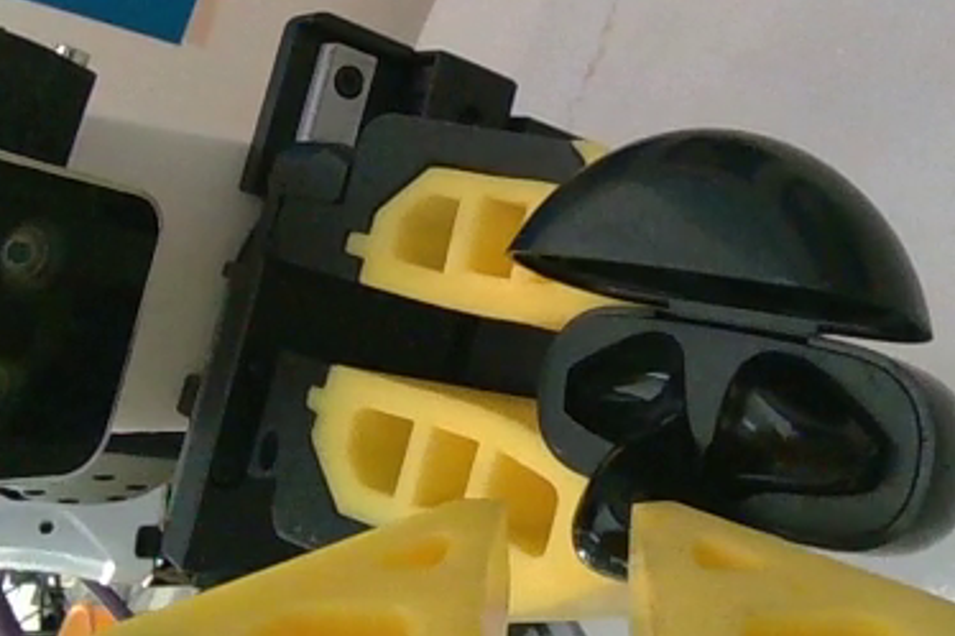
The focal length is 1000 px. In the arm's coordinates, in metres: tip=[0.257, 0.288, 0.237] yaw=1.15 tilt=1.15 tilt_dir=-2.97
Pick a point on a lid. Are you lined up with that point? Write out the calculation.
Lid: at (706, 218)
Going straight down, the gripper lands at: (622, 548)
Error right in the image ≈ 0.016 m
Error up in the image ≈ 0.029 m
Image right, in the arm's axes = (cos(yaw), sin(yaw)) = (cos(1.15), sin(1.15)) = (0.408, 0.913)
Image up, in the arm's axes = (-sin(yaw), cos(yaw)) = (-0.913, 0.408)
Move = error right * image right + error up * image up = 0.016 * (0.408, 0.913) + 0.029 * (-0.913, 0.408) = (-0.020, 0.026) m
Goal = tip + move = (0.257, 0.288) + (-0.020, 0.026) = (0.237, 0.314) m
Length of the move = sqrt((-0.020)^2 + 0.026^2) = 0.033 m
Lined up (within 0.02 m)? 0.033 >= 0.02, so no
